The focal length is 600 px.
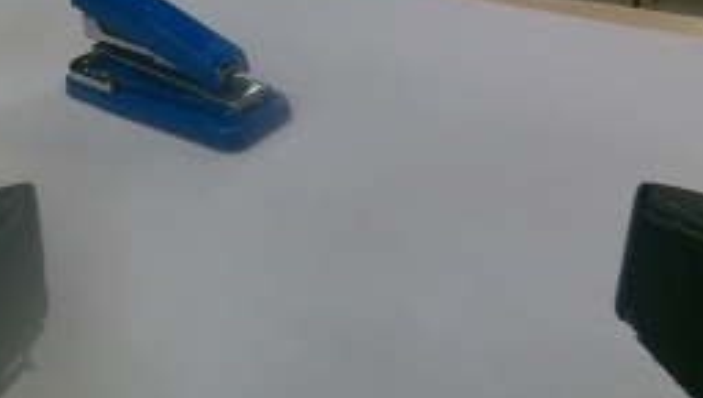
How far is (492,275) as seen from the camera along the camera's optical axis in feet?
0.705

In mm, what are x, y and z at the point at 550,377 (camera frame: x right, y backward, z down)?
(56, -182, 51)

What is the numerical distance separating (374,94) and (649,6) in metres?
1.344

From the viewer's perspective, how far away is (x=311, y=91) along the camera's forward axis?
327 mm

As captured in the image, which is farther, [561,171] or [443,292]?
[561,171]

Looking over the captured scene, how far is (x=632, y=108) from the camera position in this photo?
1.031ft

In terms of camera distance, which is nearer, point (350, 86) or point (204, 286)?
point (204, 286)

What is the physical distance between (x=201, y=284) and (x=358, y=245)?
2.32 inches

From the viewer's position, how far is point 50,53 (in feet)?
1.208

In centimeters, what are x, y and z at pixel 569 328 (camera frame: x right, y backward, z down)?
(6.6, -19.7, 3.9)

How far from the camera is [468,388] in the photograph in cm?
17.8

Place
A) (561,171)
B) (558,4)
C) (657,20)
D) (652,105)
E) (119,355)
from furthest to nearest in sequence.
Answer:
(558,4)
(657,20)
(652,105)
(561,171)
(119,355)

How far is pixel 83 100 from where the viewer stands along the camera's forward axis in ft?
1.020

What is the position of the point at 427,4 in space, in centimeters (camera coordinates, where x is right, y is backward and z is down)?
(5.4, -44.1, -14.4)

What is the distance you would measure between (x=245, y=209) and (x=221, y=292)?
4.6 centimetres

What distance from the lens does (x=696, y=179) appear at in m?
0.265

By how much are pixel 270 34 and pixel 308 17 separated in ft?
0.129

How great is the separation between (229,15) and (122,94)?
15.5cm

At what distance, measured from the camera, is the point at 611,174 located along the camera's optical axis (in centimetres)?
26.6

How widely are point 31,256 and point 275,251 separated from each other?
0.480 ft

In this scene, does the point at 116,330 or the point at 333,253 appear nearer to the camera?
the point at 116,330

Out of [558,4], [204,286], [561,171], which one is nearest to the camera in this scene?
[204,286]

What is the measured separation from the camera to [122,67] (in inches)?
11.98
